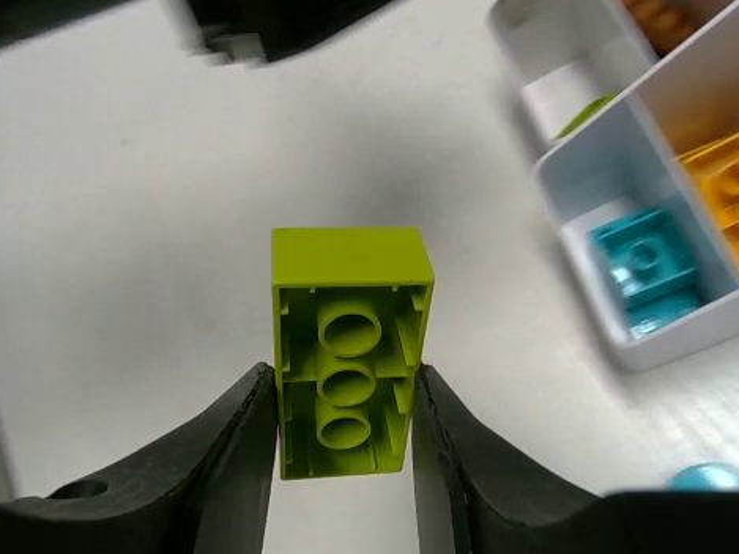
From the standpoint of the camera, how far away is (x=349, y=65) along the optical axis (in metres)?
0.444

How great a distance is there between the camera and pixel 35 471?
44.8cm

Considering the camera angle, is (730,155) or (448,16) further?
(448,16)

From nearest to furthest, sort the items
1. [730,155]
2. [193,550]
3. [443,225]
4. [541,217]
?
[193,550], [730,155], [541,217], [443,225]

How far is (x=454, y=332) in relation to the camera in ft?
1.141

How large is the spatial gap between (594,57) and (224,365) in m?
0.293

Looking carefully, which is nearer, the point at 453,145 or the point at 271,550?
the point at 271,550

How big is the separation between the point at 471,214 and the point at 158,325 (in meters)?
0.236

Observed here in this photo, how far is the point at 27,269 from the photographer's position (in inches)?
20.65

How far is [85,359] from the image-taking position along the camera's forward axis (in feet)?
1.516

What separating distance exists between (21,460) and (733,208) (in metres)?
0.491

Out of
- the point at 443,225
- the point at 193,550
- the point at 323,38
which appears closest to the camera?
the point at 193,550

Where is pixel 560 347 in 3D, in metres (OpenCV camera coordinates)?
(0.100, 0.037, 0.321)

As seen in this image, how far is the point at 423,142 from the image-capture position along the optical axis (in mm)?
397

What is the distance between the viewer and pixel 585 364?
1.025 feet

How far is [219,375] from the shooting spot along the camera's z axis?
0.405 metres

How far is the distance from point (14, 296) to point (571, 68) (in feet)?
1.534

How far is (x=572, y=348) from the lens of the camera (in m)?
0.318

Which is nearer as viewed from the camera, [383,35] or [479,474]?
[479,474]

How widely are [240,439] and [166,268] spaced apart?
0.380 metres

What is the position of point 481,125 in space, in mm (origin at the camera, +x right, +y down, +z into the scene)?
(69, -93, 384)

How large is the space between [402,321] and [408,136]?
0.943 feet

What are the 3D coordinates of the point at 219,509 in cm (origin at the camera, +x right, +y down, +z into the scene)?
(-2.1, 3.3, 8.6)
